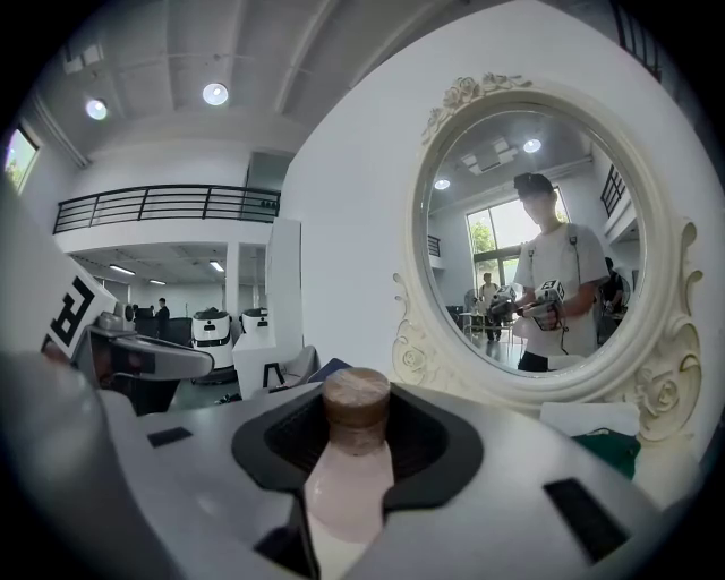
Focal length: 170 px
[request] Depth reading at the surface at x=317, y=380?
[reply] 32.9 inches.
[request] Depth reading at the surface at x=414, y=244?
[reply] 15.9 inches.
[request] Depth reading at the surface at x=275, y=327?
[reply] 51.0 inches.
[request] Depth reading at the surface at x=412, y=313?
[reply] 16.1 inches.
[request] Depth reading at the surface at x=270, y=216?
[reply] 124.7 inches.
